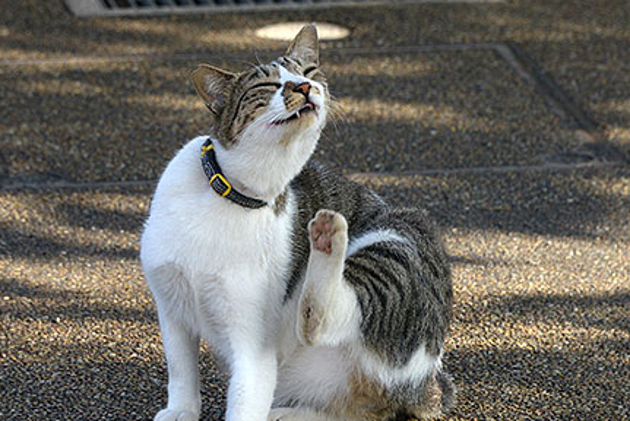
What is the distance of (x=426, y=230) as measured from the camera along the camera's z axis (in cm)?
796

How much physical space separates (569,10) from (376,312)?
773cm

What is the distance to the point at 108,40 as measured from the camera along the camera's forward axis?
13.8 m

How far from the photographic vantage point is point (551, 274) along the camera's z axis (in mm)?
9957

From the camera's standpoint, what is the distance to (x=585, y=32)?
1431 cm

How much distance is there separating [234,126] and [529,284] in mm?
2984

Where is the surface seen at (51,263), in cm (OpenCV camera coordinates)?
(-96, 19, 989)

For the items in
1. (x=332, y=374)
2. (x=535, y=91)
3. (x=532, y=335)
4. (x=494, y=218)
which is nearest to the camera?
(x=332, y=374)

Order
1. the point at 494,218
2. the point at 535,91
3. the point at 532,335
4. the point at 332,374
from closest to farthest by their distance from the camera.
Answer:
the point at 332,374
the point at 532,335
the point at 494,218
the point at 535,91

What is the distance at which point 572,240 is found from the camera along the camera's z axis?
10.5 metres

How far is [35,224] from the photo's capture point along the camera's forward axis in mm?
10446

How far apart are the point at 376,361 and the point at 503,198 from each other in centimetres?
373

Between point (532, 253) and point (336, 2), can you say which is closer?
point (532, 253)

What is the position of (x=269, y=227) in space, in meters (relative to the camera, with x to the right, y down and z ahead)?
(-0.12, 0.04, 7.22)

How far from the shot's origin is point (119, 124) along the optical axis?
475 inches

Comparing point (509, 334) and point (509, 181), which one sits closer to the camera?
point (509, 334)

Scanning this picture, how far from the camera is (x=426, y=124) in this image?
12.3 m

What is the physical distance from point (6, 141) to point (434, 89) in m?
2.27

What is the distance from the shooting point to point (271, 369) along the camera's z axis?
7294mm

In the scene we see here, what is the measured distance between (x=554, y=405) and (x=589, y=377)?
0.34 metres

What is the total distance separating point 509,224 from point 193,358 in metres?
3.28

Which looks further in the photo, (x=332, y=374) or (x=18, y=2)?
(x=18, y=2)

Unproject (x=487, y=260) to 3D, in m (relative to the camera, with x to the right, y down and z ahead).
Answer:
(0.64, 0.19, 10.15)
